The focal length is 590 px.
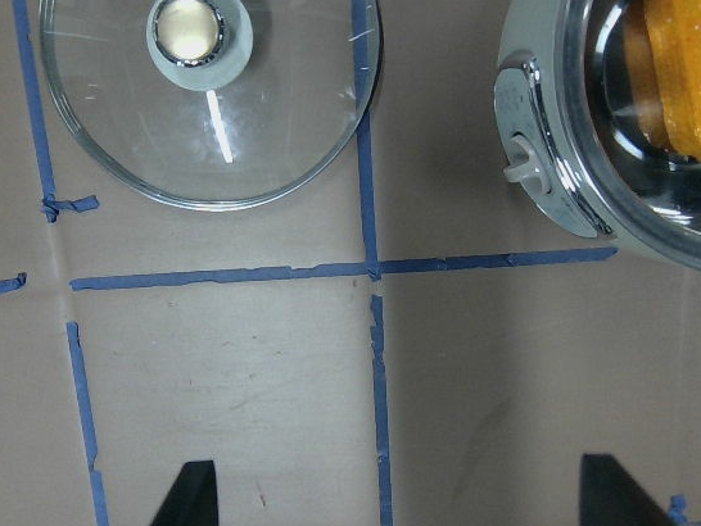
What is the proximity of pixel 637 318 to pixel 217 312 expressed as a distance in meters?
0.32

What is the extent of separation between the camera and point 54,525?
1.650 feet

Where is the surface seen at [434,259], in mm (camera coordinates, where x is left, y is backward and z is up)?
(-63, -448, 2)

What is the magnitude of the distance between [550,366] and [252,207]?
0.26m

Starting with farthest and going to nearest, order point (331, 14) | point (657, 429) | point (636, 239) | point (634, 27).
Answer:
point (657, 429)
point (331, 14)
point (634, 27)
point (636, 239)

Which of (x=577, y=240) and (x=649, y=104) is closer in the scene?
(x=649, y=104)

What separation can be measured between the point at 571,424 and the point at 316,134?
30.2 centimetres

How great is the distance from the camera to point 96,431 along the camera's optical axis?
484 mm

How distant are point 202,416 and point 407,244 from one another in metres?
0.21

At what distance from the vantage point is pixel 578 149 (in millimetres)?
294

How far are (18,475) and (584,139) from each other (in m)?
0.50

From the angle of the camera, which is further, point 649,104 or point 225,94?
point 225,94

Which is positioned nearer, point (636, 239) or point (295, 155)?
point (636, 239)

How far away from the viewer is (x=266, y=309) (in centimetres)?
45.9

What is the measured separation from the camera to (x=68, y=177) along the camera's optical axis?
0.44 m

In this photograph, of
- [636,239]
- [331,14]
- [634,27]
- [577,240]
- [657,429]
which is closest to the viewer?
[636,239]

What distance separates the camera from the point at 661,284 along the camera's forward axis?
44.8 cm

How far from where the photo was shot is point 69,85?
42.6 cm

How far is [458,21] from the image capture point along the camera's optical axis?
411 mm

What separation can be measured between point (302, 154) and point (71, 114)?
0.17 metres

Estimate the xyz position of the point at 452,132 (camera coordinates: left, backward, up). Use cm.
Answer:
(-7.4, -42.7, 9.4)

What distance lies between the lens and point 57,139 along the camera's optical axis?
0.43 meters

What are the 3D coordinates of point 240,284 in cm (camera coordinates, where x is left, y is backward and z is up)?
(8.4, -45.5, -1.6)
